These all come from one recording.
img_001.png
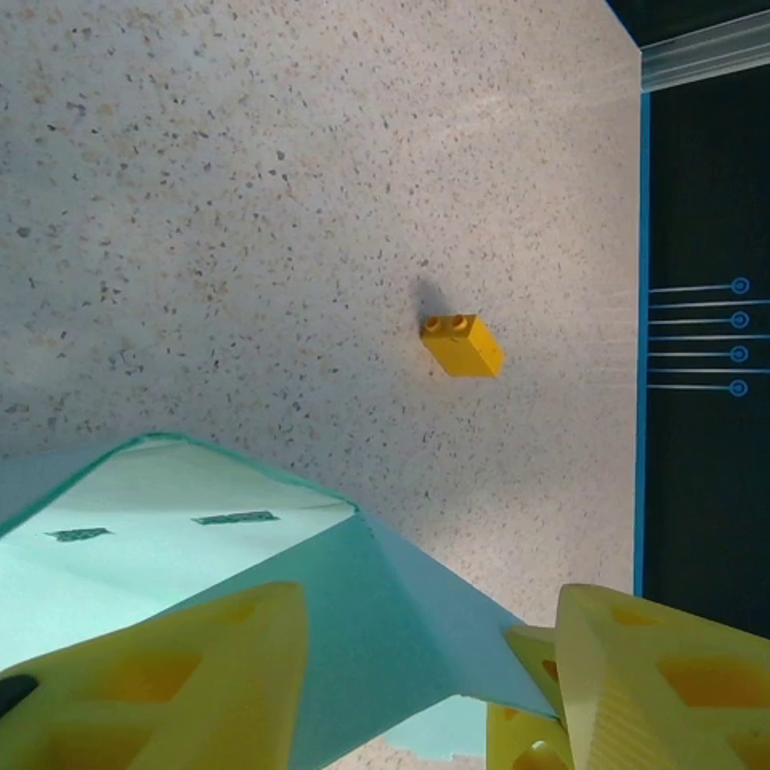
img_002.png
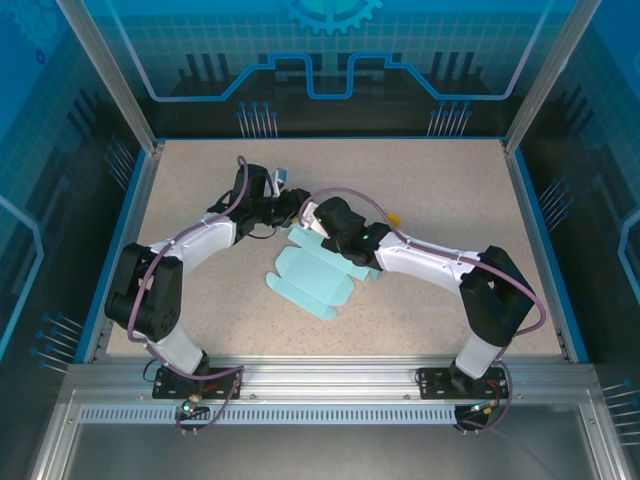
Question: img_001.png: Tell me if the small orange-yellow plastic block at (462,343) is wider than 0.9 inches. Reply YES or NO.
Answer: YES.

